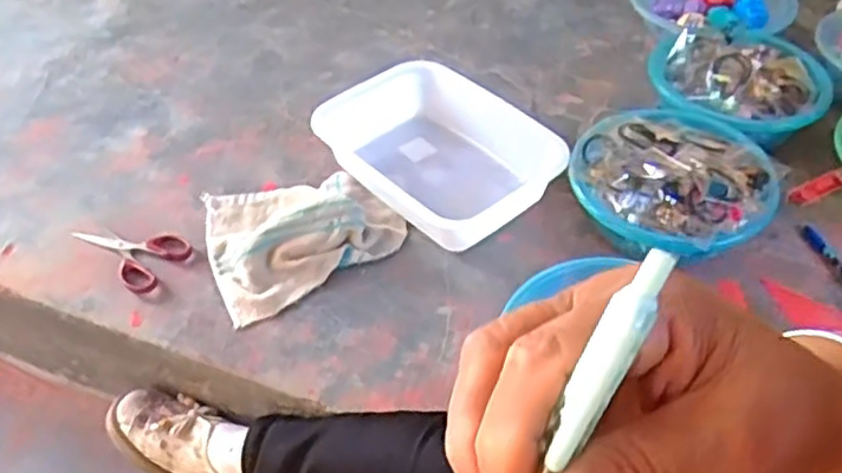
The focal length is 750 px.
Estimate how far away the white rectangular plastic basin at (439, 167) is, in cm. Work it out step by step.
Edge pixels: (359, 83), (524, 210)
Physical size across the line of sight ≈ 26.4 cm
Size in the image = √((524 − 359)² + (210 − 83)²) = 208 px
Distance = focal length × physical size ÷ size in the image = 750 × 26.4 ÷ 208 = 95.2 cm
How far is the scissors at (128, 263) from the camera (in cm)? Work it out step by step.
Edge pixels: (73, 236), (185, 239)
Physical size across the line of sight ≈ 13.1 cm
Size in the image = √((185 − 73)² + (239 − 236)²) = 112 px
Distance = focal length × physical size ÷ size in the image = 750 × 13.1 ÷ 112 = 87.7 cm
